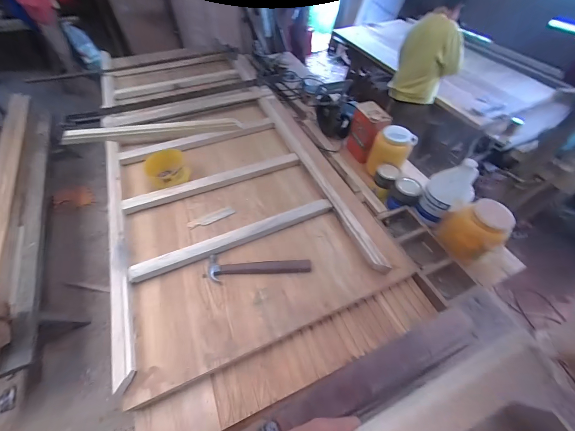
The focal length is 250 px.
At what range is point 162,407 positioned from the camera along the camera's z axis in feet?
2.106

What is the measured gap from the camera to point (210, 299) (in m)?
0.766

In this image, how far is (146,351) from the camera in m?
0.682

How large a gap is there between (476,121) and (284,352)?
8.308 feet

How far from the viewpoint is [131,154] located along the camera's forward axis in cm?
111.7

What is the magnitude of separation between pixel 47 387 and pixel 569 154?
3546 millimetres

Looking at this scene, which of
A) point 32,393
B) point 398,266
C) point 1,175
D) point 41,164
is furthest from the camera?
point 41,164

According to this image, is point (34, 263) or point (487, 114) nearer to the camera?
point (34, 263)

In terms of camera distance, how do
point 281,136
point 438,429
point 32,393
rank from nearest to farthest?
point 438,429
point 281,136
point 32,393

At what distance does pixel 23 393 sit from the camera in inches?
57.80

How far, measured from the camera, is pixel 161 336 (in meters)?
0.701

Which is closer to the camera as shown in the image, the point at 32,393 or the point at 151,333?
the point at 151,333

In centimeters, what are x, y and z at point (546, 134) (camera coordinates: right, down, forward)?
(154.4, -48.1, 149.2)

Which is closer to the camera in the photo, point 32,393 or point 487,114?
point 32,393

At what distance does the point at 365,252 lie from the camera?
841 mm

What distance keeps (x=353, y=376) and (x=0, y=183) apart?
8.695ft

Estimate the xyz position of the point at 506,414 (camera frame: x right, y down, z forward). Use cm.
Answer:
(117.3, 106.3, 134.1)

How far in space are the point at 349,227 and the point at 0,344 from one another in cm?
168.4

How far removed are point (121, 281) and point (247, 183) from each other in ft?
1.839

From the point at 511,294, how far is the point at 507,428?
3.538 ft

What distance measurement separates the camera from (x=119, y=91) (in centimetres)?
146.8

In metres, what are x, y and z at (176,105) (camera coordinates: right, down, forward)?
(-0.599, -0.592, 1.354)

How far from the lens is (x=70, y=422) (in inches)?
55.40
